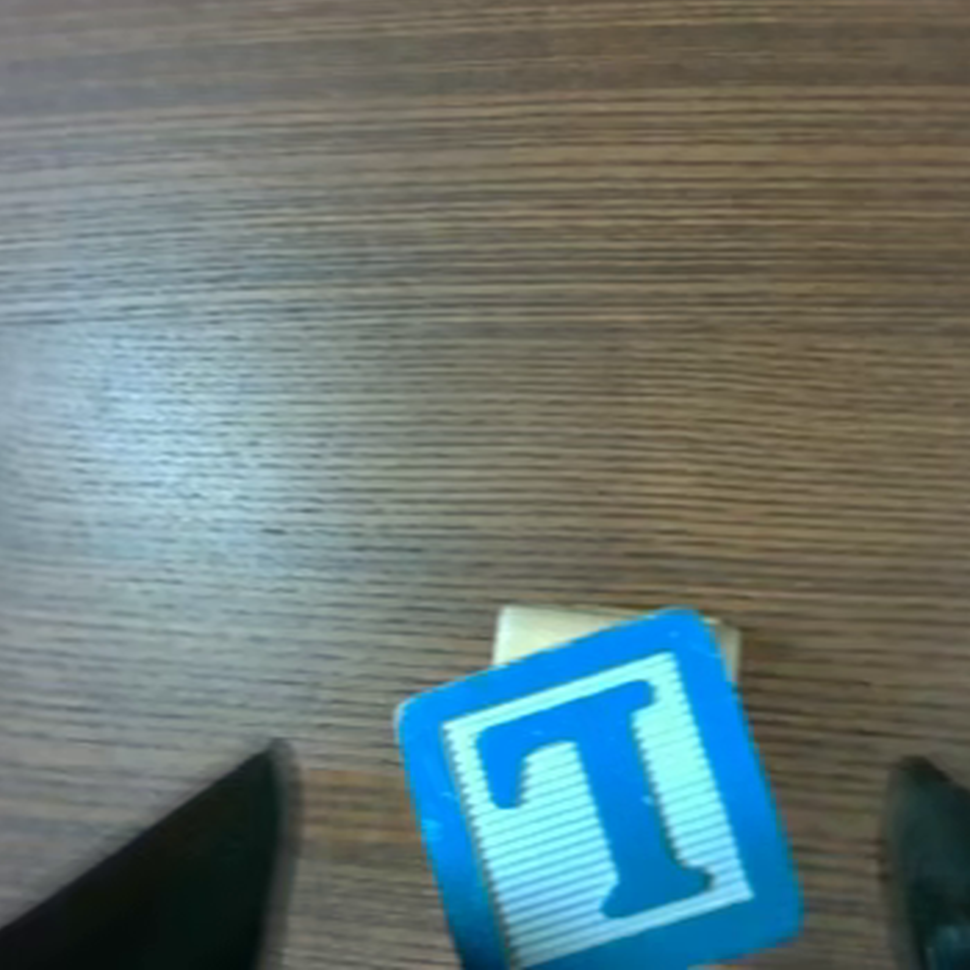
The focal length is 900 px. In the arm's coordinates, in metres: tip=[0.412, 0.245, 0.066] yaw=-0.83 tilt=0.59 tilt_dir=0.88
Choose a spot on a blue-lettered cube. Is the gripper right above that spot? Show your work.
Blue-lettered cube: pixel (563, 885)
Going straight down, the gripper lands at: (587, 799)
Offset right in the picture ≈ 0.000 m
Offset up in the picture ≈ -0.003 m
Picture right, in the arm's axes = (cos(yaw), sin(yaw)) = (cos(-0.83), sin(-0.83)) = (0.675, -0.738)
Picture up, in the arm's axes = (-sin(yaw), cos(yaw)) = (0.738, 0.675)
Move = offset right × picture right + offset up × picture up = 0.000 × (0.675, -0.738) + (-0.003) × (0.738, 0.675) = (-0.002, -0.002) m
New position = tip + move = (0.412, 0.245) + (-0.002, -0.002) = (0.410, 0.243) m
Distance to move = √((-0.002)² + (-0.002)²) = 0.003 m
Lined up (within 0.02 m)? 0.003 < 0.02, so yes
